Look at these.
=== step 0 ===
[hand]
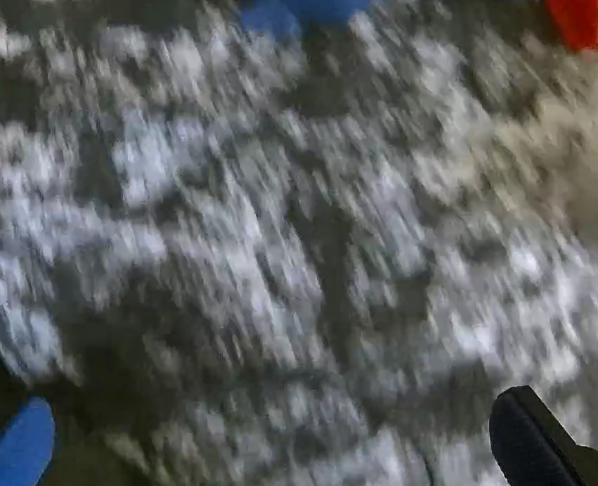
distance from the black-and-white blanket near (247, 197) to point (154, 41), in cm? 6.0 cm.
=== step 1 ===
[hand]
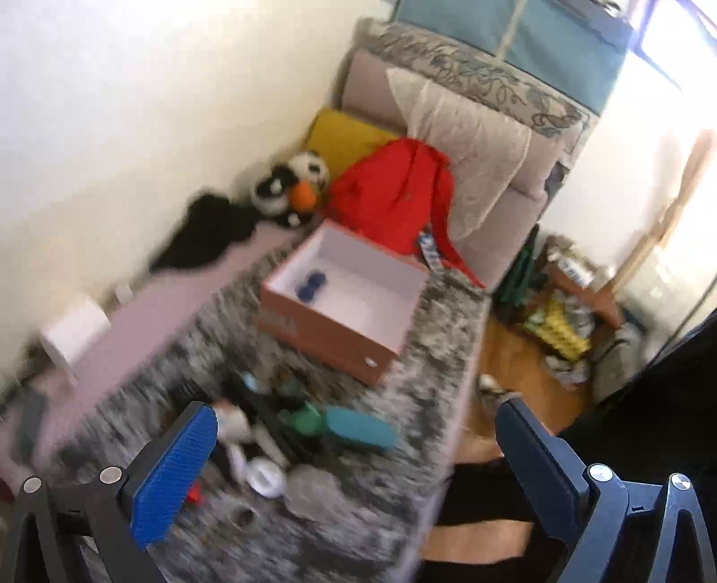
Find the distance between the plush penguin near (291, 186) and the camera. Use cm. 98.2 cm.
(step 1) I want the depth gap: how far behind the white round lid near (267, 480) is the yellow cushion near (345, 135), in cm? 67.9 cm.
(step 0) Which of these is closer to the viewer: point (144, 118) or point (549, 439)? Point (549, 439).
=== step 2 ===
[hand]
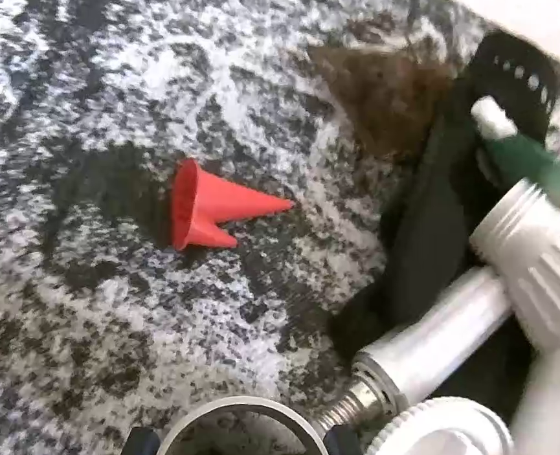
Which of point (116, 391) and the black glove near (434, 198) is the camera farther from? The black glove near (434, 198).
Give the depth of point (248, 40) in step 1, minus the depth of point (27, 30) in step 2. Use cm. 41.4 cm.
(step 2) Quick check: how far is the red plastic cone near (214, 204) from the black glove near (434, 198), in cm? 8.5 cm.
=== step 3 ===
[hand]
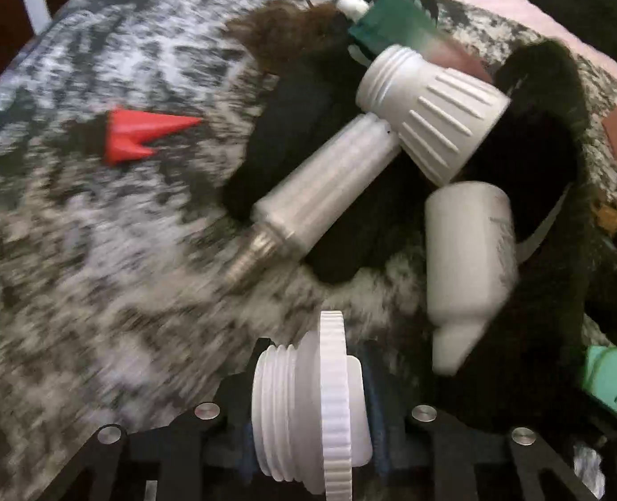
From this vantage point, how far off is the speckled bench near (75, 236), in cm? 13.9 cm.
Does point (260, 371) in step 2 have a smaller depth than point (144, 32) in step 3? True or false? True.
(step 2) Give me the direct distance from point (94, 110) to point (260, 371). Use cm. 13.6 cm.
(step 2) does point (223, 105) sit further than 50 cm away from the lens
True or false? False.
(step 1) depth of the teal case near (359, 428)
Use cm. 58.7 cm.
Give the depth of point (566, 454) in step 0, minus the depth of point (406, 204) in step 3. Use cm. -7.4 cm.
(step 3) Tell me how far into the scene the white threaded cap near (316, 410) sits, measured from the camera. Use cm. 6.8 cm.
